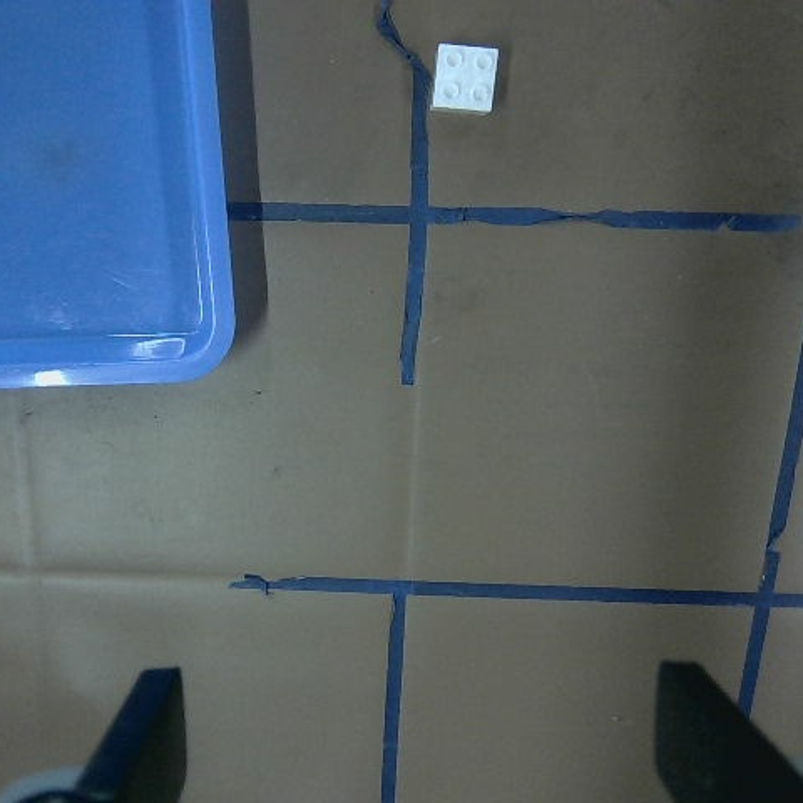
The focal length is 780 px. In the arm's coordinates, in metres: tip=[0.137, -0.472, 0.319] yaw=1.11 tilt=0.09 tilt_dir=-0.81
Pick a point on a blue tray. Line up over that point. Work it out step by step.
Blue tray: at (25, 226)
Spot straight below the gripper: (393, 392)
Error right in the image ≈ -0.217 m
Error up in the image ≈ 0.107 m
Image right, in the arm's axes = (cos(yaw), sin(yaw)) = (cos(1.11), sin(1.11)) = (0.445, 0.896)
Image up, in the arm's axes = (-sin(yaw), cos(yaw)) = (-0.896, 0.445)
Move = error right × image right + error up × image up = -0.217 × (0.445, 0.896) + 0.107 × (-0.896, 0.445) = (-0.192, -0.147) m
Goal = tip + move = (0.137, -0.472) + (-0.192, -0.147) = (-0.055, -0.619) m
Distance to move = √((-0.192)² + (-0.147)²) = 0.242 m
Already lined up (within 0.02 m)? 0.242 ≥ 0.02, so no
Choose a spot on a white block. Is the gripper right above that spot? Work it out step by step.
White block: at (464, 84)
Spot straight below the gripper: (393, 392)
Error right in the image ≈ 0.040 m
Error up in the image ≈ 0.173 m
Image right, in the arm's axes = (cos(yaw), sin(yaw)) = (cos(1.11), sin(1.11)) = (0.445, 0.896)
Image up, in the arm's axes = (-sin(yaw), cos(yaw)) = (-0.896, 0.445)
Move = error right × image right + error up × image up = 0.040 × (0.445, 0.896) + 0.173 × (-0.896, 0.445) = (-0.137, 0.113) m
Goal = tip + move = (0.137, -0.472) + (-0.137, 0.113) = (0.000, -0.359) m
Distance to move = √((-0.137)² + 0.113²) = 0.178 m
Lined up (within 0.02 m)? 0.178 ≥ 0.02, so no
